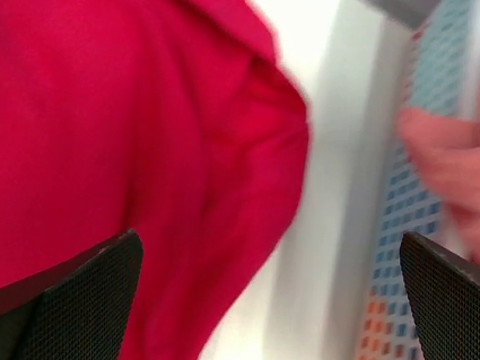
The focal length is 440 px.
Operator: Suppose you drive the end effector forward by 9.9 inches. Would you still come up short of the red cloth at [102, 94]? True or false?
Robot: False
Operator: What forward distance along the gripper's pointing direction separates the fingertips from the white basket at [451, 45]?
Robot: 6.0 inches
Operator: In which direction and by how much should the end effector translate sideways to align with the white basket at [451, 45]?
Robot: Right: 4.2 inches
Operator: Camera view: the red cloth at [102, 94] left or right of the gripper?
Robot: Left
